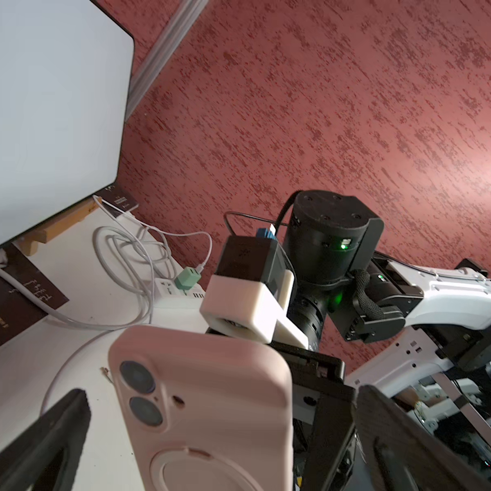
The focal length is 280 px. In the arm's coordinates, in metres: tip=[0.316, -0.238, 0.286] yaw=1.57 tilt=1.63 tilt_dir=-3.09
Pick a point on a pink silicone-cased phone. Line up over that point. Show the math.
Pink silicone-cased phone: at (221, 442)
Where the gripper would land: (222, 399)
Error right in the picture ≈ 0.016 m
Error up in the picture ≈ 0.002 m
Picture right, in the arm's axes = (cos(yaw), sin(yaw)) = (cos(1.57), sin(1.57)) = (0.001, 1.000)
Picture up, in the arm's axes = (-sin(yaw), cos(yaw)) = (-1.000, 0.001)
Move = error right × picture right + error up × picture up = 0.016 × (0.001, 1.000) + 0.002 × (-1.000, 0.001) = (-0.002, 0.016) m
Target = tip + move = (0.316, -0.238) + (-0.002, 0.016) = (0.314, -0.222) m
Length of the move = √((-0.002)² + 0.016²) = 0.016 m
Lined up already (within 0.02 m)? 0.016 < 0.02, so yes
